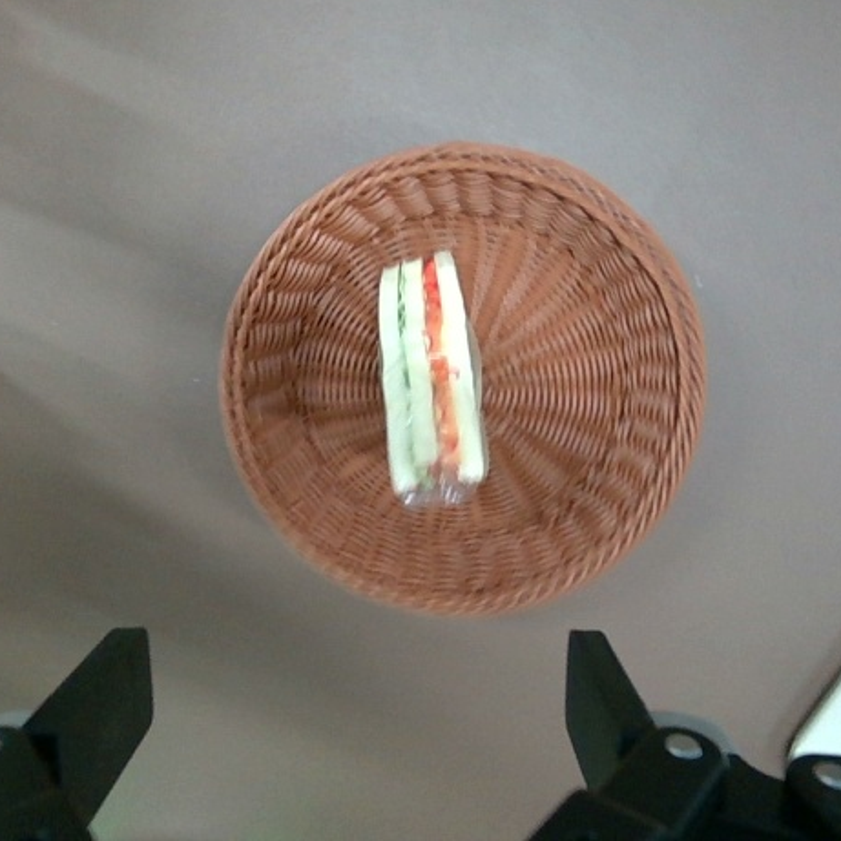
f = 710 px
Query: Compute the x-y correction (tool frame, no approach) needed to point the gripper at the basket at x=581, y=303. (Unit: cm) Answer in JSON. Use signs: + is right and down.
Result: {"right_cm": 11.8, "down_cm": -7.3}
Query: The basket at x=581, y=303: how far in front of the fingers, along the direction the hand points (cm)? Answer in JSON.
Result: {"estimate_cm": 30.2}
